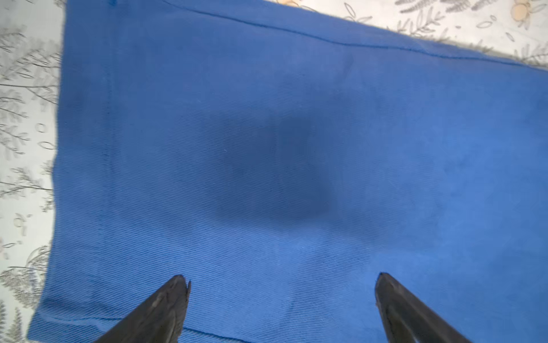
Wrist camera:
What distance separates point (358, 262) from the camera?
A) 133 mm
B) 72 mm
=> A
depth of point (402, 144)
A) 426 mm
B) 229 mm
C) 123 mm
=> C
Tell me the distance from the viewpoint to point (254, 75).
A) 121 mm
B) 244 mm
=> A
